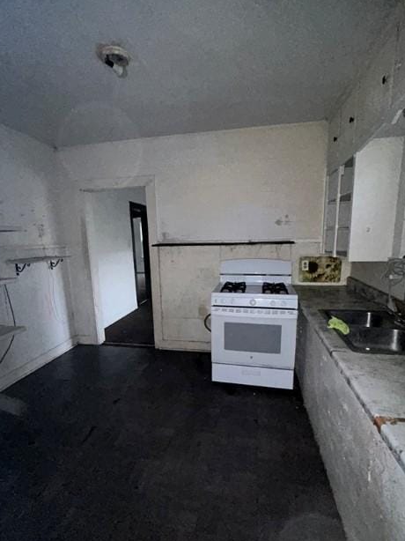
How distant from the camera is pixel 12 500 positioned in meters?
1.28

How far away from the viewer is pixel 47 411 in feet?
6.60

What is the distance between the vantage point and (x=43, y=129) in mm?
2700

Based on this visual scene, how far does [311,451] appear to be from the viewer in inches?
62.6

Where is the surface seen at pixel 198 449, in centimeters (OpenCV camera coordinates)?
(-3, 121, 162)

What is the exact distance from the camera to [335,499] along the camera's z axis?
4.07 ft

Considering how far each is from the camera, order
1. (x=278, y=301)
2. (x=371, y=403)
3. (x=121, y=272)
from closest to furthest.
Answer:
(x=371, y=403) → (x=278, y=301) → (x=121, y=272)

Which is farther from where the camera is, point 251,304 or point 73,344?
point 73,344

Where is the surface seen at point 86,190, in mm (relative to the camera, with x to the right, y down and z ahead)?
(-1424, -949, 3222)

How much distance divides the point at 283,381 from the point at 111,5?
2.63 metres

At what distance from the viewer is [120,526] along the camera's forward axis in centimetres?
115

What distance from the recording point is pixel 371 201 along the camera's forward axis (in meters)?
1.75

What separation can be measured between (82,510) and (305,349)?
1.78m

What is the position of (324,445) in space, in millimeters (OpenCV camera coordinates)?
(725, 1050, 1461)

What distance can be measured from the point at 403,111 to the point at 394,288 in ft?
3.50

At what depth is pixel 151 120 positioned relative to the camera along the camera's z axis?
2.59m

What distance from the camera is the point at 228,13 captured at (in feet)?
4.65

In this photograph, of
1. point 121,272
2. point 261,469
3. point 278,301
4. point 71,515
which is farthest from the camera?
point 121,272

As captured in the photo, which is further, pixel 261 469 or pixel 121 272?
pixel 121 272

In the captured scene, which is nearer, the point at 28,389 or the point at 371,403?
the point at 371,403

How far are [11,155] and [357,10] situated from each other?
294 cm

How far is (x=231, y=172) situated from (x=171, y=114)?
32.6 inches

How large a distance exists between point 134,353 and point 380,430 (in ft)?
9.13
